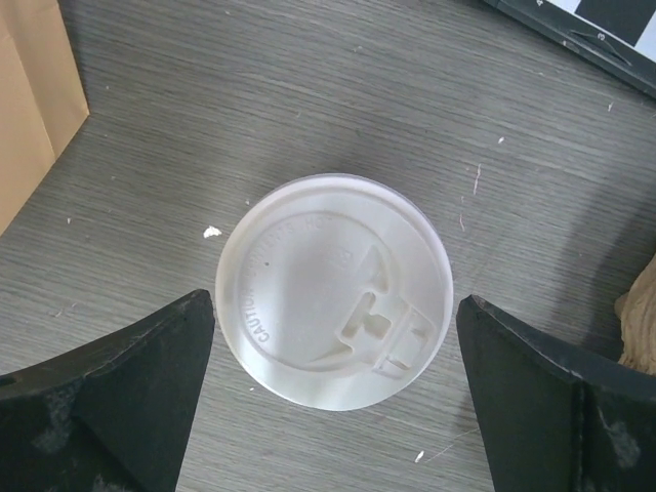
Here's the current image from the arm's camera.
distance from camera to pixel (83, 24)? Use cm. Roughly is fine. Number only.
25
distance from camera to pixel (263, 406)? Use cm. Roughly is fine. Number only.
27
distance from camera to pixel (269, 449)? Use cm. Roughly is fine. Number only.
27
